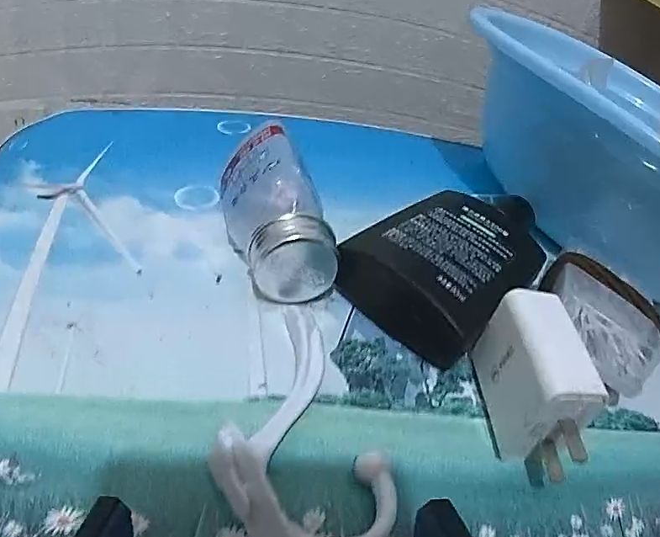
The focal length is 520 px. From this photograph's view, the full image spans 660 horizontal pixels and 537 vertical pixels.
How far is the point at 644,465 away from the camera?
172 millimetres

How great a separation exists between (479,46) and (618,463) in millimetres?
685

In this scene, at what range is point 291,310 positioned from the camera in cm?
19.1

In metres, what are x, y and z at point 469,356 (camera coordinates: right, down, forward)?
(0.054, 0.032, 0.192)

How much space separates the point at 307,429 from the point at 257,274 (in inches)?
2.28

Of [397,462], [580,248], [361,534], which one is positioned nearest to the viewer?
[361,534]

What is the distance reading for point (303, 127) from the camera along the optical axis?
1.037ft

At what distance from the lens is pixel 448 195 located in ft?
0.781

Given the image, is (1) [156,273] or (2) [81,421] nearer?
(2) [81,421]

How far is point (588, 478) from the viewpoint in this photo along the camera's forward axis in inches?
6.35

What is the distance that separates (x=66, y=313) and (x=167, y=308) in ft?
0.123

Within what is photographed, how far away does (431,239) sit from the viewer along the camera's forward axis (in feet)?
0.671

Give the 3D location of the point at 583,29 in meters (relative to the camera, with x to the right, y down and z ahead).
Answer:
(0.402, -0.395, 0.688)

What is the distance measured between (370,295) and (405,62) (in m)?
0.625

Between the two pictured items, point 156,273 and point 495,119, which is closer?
point 156,273

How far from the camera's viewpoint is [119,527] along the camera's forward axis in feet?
0.305

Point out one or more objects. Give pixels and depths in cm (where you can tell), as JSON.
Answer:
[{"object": "white charger", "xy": [542, 374], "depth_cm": 14.2}, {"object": "brown band", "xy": [621, 285]}, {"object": "white hook", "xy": [272, 528], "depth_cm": 12.6}, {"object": "clear jar", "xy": [277, 222]}, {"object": "black flat bottle", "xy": [437, 273], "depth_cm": 18.6}, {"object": "blue basin", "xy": [605, 146], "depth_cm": 20.8}]

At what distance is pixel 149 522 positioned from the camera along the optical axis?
119mm
